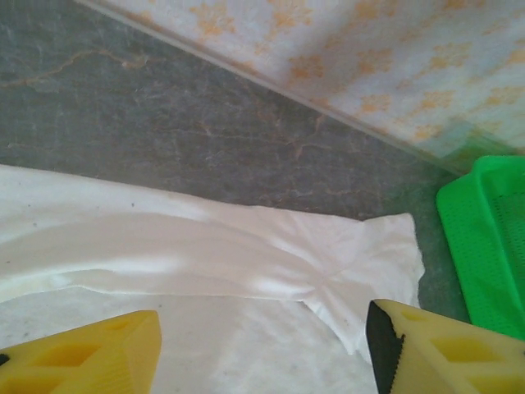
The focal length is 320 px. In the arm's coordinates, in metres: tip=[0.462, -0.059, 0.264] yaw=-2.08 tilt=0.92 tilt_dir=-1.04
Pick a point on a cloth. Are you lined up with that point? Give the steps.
Cloth: pixel (93, 249)
Where the gripper would land if lowered vertically: (115, 306)
Gap right in the picture ≈ -0.025 m
Gap up in the picture ≈ 0.049 m
Picture right, in the arm's axes = (cos(yaw), sin(yaw)) = (cos(-2.08), sin(-2.08)) = (-0.487, -0.873)
Picture up, in the arm's axes = (-sin(yaw), cos(yaw)) = (0.873, -0.487)
Move = gap right · picture right + gap up · picture up = -0.025 · (-0.487, -0.873) + 0.049 · (0.873, -0.487) = (0.055, -0.002) m
Goal = tip + move = (0.462, -0.059) + (0.055, -0.002) = (0.517, -0.061) m
Distance to move = √(0.055² + (-0.002)²) = 0.055 m
Lined up (within 0.02 m)? 0.055 ≥ 0.02, so no
